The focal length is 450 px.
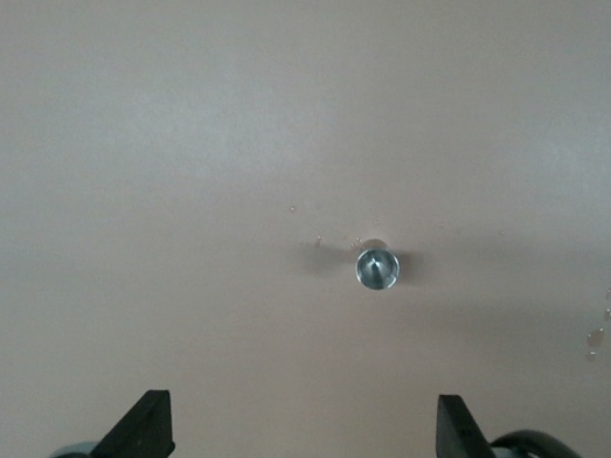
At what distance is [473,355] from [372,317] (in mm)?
152

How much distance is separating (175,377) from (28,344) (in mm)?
228

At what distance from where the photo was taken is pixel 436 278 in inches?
23.91

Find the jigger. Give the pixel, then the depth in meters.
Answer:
(377, 269), 0.506 meters

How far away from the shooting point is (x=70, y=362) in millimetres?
683

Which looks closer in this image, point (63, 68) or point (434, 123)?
point (434, 123)

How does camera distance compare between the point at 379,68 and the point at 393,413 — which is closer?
the point at 379,68

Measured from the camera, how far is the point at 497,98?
0.573 metres

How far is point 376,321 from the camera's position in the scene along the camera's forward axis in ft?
2.044

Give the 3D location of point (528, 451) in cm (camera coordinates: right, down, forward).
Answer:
(13.1, 13.1, 25.2)

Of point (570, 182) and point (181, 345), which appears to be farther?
point (181, 345)

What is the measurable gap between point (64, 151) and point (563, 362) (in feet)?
2.468

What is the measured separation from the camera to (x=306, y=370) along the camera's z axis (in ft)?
2.108

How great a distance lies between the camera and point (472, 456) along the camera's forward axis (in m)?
0.114

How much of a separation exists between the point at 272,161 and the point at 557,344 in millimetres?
464

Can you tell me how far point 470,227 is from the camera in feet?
1.951

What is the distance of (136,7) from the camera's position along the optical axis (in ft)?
2.020

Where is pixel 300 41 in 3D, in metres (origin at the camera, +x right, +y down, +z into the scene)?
(-0.005, -0.243, 0.595)
